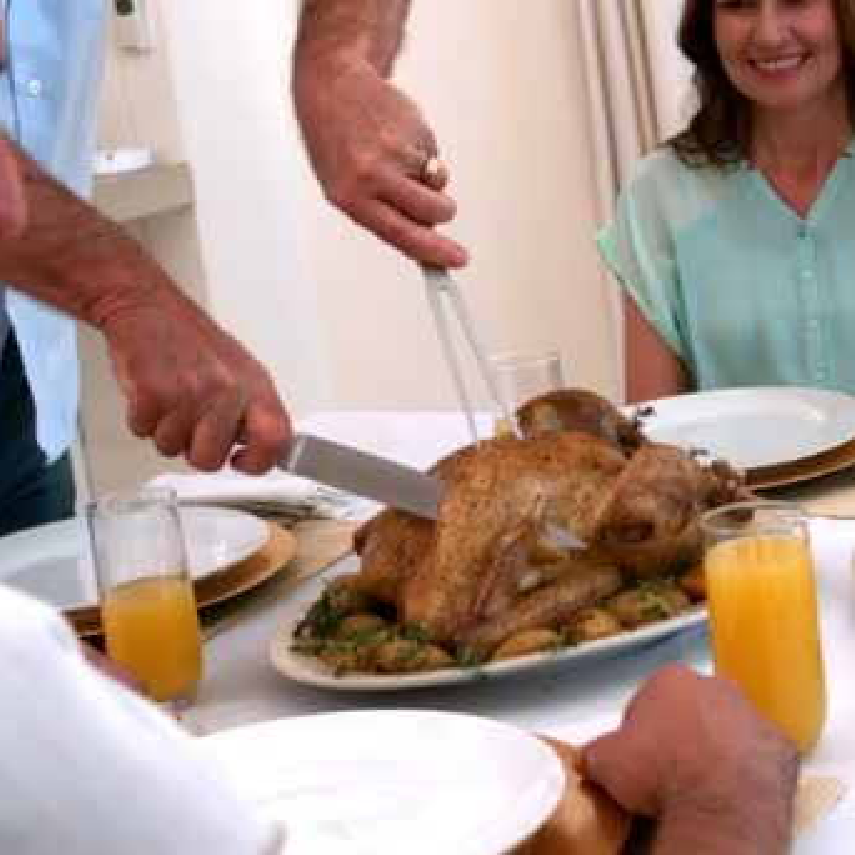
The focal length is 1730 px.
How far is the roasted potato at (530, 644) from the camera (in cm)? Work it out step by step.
Opposite edges: (493, 652), (561, 638)
Physical size ≈ 5.0 cm
Size in pixels = √((561 − 493)² + (652 − 638)²) = 69 px
Depth = focal length × physical size ÷ size in pixels = 1730 × 5.0 ÷ 69 = 125.4 cm
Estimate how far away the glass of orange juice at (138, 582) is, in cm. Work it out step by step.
Opposite edges: (137, 490), (164, 703)
Physical size ≈ 16.2 cm
Size in pixels = √((164 − 137)² + (703 − 490)²) = 215 px
Depth = focal length × physical size ÷ size in pixels = 1730 × 16.2 ÷ 215 = 130.4 cm
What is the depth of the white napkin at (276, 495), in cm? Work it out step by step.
Opposite edges: (146, 482), (375, 506)
Physical size ≈ 23.7 cm
Size in pixels = √((375 − 146)² + (506 − 482)²) = 230 px
Depth = focal length × physical size ÷ size in pixels = 1730 × 23.7 ÷ 230 = 178.3 cm
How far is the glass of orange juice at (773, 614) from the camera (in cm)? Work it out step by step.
Opposite edges: (774, 502), (802, 755)
Physical size ≈ 16.5 cm
Size in pixels = √((802 − 774)² + (755 − 502)²) = 255 px
Depth = focal length × physical size ÷ size in pixels = 1730 × 16.5 ÷ 255 = 111.9 cm
